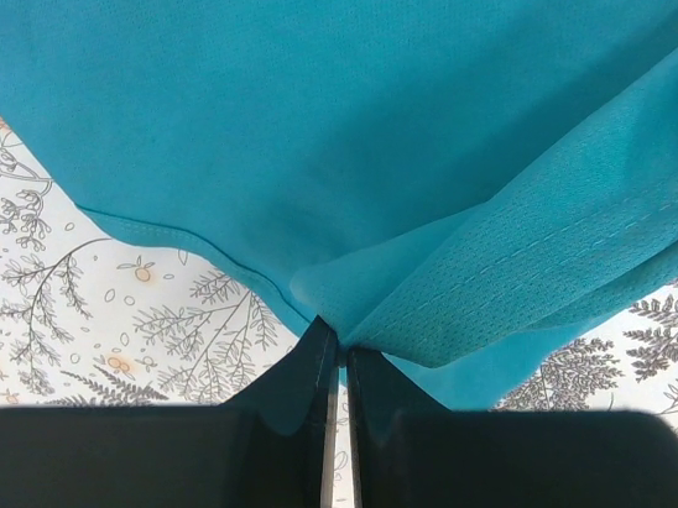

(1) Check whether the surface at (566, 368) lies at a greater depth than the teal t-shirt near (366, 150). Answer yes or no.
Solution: Yes
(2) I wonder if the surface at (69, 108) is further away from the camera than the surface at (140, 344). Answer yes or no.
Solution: No
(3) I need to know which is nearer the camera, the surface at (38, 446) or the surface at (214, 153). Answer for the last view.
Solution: The surface at (38, 446)
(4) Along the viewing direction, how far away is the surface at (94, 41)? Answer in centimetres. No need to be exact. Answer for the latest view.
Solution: 18 centimetres
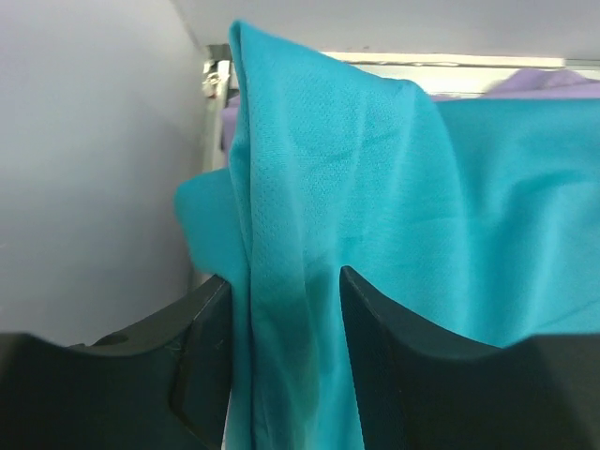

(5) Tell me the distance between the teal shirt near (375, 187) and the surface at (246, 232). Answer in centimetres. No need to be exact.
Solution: 7 centimetres
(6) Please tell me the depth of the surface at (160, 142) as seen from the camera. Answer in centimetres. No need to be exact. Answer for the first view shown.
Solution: 20 centimetres
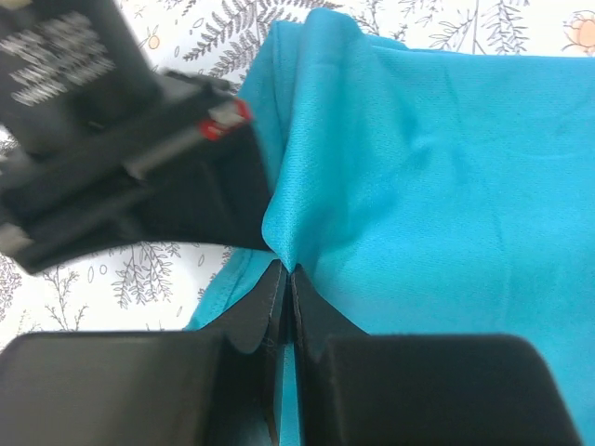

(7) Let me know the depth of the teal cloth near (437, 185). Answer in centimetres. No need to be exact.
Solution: 18 centimetres
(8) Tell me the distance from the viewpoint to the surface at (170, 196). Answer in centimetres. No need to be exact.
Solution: 15 centimetres
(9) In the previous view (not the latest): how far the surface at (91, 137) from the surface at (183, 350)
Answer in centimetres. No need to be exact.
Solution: 12 centimetres
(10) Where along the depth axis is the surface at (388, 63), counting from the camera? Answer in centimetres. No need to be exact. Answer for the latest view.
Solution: 18 centimetres
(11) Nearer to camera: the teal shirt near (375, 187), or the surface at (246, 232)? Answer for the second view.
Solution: The surface at (246, 232)
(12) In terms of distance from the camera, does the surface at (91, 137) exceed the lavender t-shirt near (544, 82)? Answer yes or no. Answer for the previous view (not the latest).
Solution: No
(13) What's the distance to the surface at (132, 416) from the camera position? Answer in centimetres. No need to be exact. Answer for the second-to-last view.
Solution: 6 centimetres
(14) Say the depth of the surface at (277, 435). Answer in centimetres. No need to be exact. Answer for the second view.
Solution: 11 centimetres
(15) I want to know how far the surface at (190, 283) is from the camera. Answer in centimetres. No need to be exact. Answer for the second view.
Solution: 28 centimetres
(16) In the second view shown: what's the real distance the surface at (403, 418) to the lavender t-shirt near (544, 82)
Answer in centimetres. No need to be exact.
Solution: 25 centimetres
